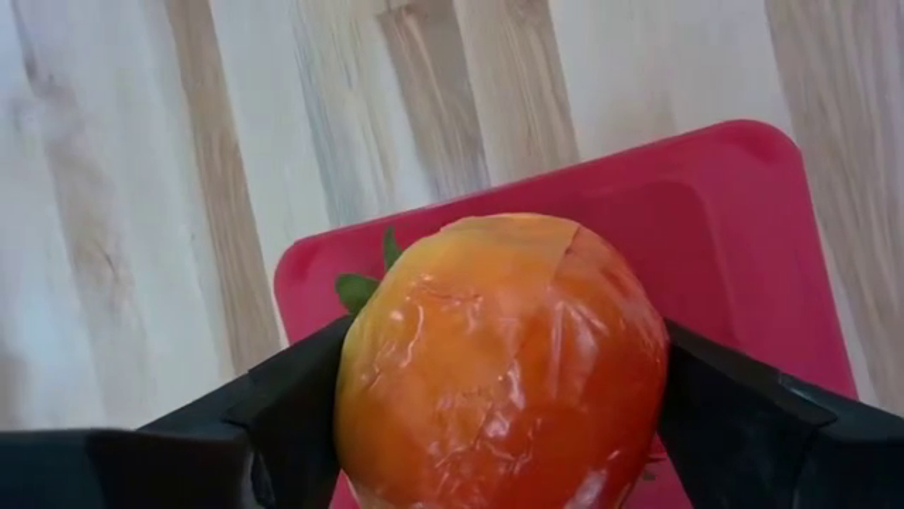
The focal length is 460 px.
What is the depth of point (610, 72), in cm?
21.3
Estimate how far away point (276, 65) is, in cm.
24.5
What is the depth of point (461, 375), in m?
0.071
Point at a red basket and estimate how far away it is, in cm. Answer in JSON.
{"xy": [695, 200], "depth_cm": 20.9}
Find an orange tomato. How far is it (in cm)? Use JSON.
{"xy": [500, 386], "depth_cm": 6.9}
